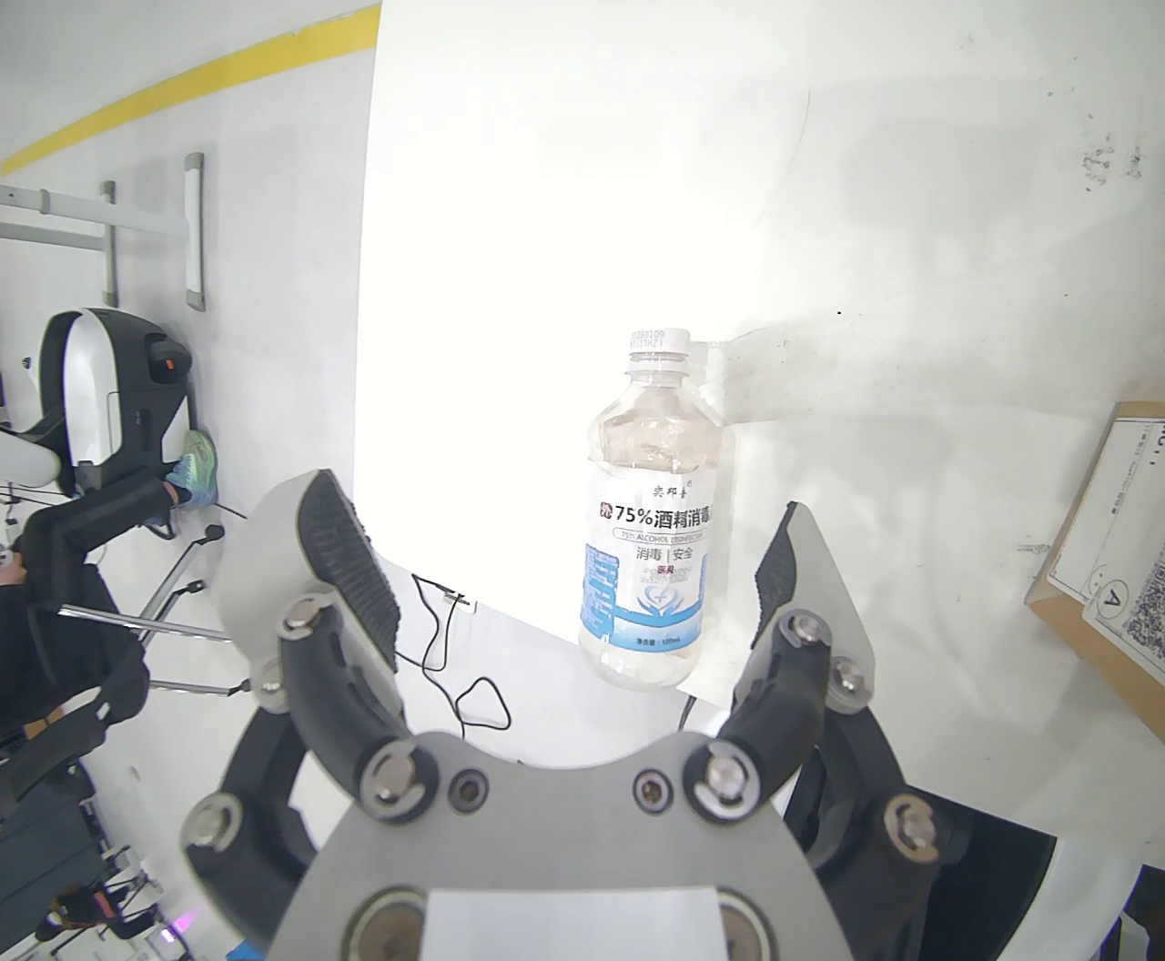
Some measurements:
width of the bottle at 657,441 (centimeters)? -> The width across the bottle at 657,441 works out to 6.0 cm.
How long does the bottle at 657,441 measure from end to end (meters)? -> Lengthwise, the bottle at 657,441 comes in at around 0.173 m.
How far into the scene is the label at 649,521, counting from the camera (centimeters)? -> The depth of the label at 649,521 is 20.2 cm.
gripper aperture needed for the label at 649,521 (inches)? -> Edge to edge, the label at 649,521 spans 2.4 in.
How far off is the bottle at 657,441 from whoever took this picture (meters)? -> In this image, the depth of the bottle at 657,441 is roughly 0.196 m.
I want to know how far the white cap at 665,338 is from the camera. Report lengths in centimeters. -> From the viewpoint of this photo, the white cap at 665,338 is 19.6 cm away.
